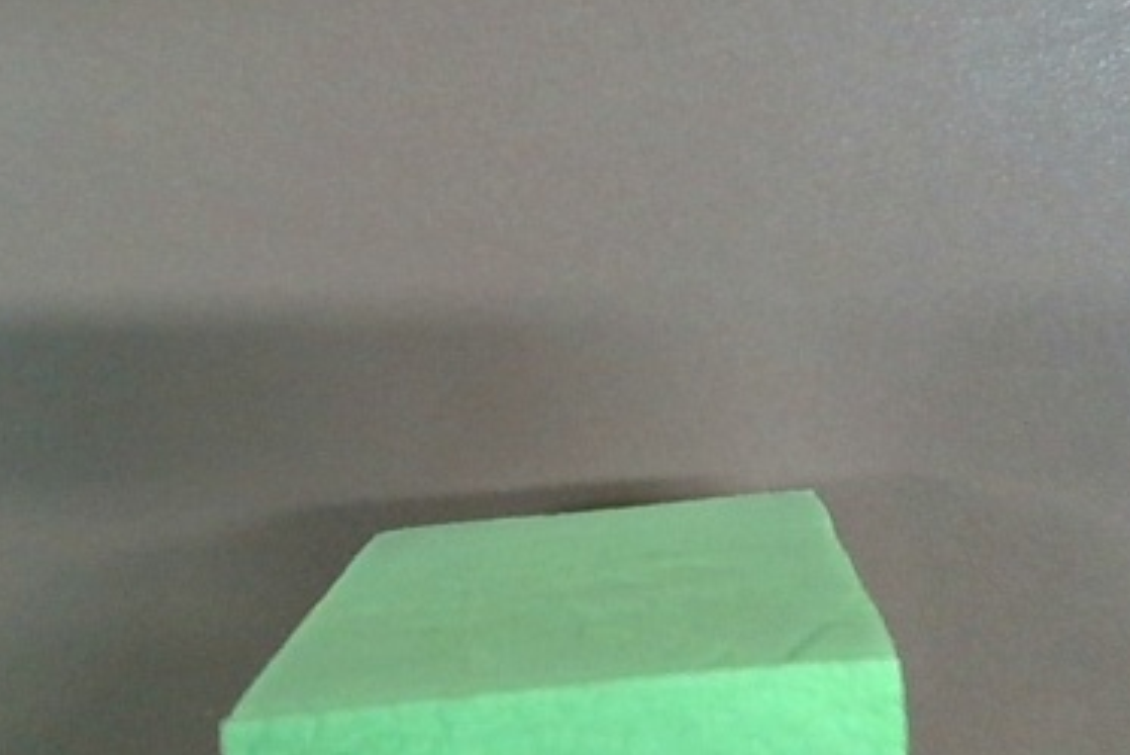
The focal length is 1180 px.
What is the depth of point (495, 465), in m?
0.202
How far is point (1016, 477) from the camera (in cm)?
20.0
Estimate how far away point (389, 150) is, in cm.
19.5
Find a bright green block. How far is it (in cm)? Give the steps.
Pixel: (592, 720)
Edge pixels: (222, 748), (902, 700)
Size in pixels = √((902 - 222)² + (748 - 700)²) = 682 px
Actual size ≈ 6.3 cm
Distance = focal length × actual size / size in pixels = 1180 × 6.3 / 682 = 10.9 cm
